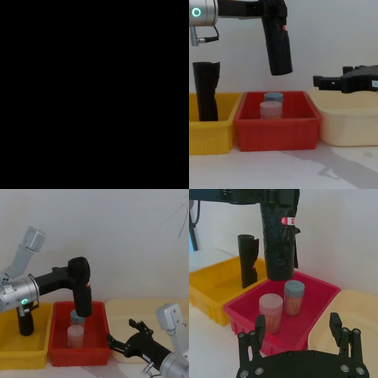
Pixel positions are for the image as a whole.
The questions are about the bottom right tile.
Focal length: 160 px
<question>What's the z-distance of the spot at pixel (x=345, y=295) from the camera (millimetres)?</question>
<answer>About 404 mm.</answer>
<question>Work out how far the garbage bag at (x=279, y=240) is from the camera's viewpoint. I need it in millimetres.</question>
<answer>About 238 mm.</answer>
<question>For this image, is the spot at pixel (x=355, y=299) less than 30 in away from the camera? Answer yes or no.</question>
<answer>Yes.</answer>
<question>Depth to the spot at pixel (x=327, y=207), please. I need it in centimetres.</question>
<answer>About 40.7 cm.</answer>
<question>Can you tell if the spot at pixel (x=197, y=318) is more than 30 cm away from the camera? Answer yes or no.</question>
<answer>Yes.</answer>
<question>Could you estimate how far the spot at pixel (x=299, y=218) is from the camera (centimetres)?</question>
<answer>About 47.0 cm.</answer>
